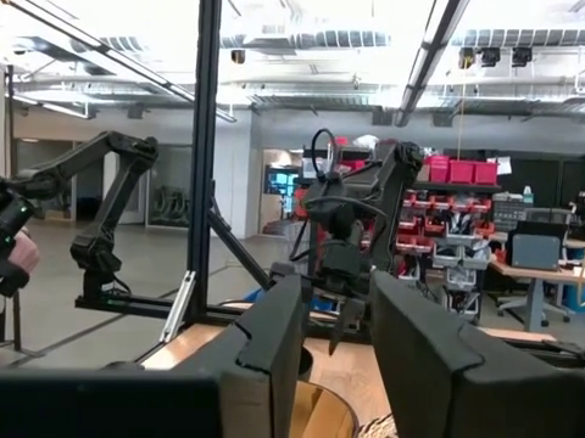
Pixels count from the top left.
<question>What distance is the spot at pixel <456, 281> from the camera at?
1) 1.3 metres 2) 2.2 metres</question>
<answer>2)</answer>
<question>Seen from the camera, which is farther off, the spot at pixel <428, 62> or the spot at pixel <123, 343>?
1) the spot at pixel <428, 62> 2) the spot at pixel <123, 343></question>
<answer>1)</answer>
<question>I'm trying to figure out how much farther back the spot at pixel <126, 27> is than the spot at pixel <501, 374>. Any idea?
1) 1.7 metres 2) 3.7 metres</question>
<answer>2)</answer>
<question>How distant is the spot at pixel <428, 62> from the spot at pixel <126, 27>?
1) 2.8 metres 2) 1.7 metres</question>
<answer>1)</answer>
